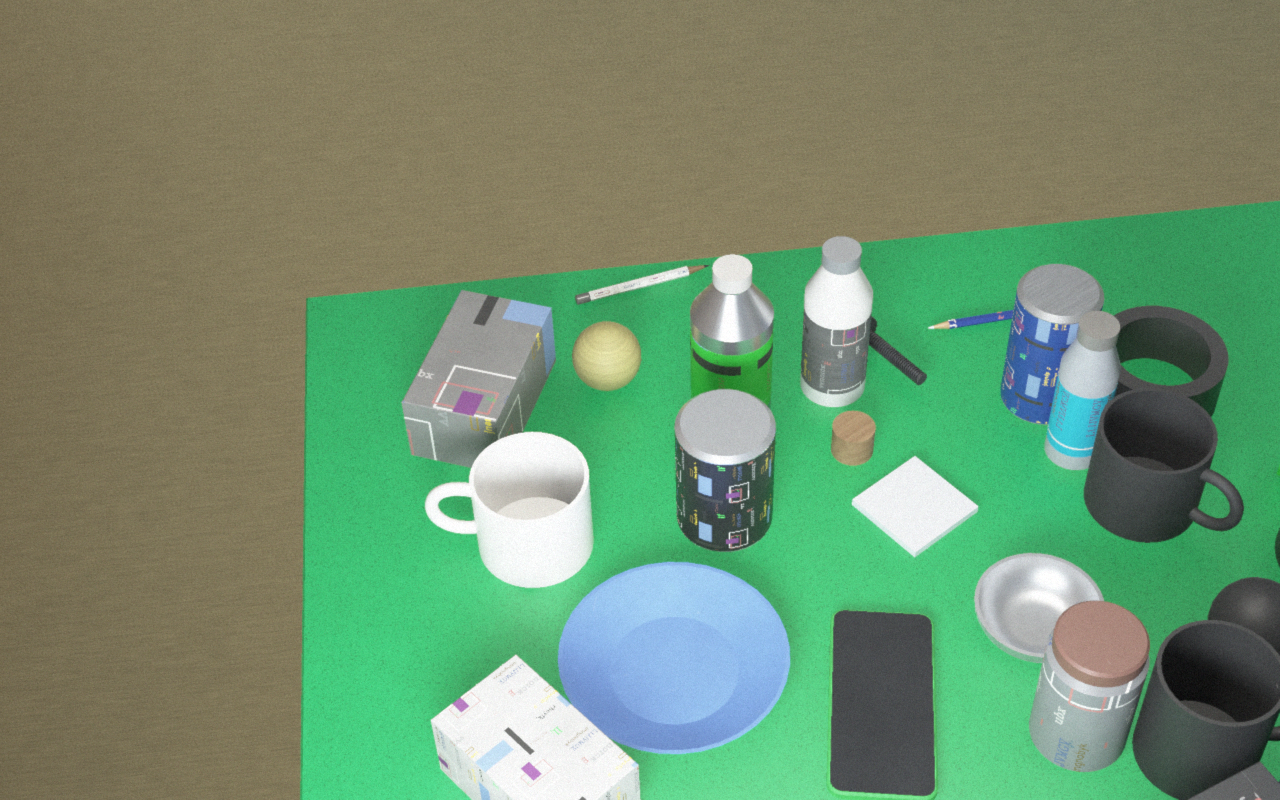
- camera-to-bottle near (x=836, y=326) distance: 1.44 meters
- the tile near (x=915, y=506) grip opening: 0.07 meters
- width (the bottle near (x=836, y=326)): 0.05 meters
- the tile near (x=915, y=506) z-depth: 1.42 meters
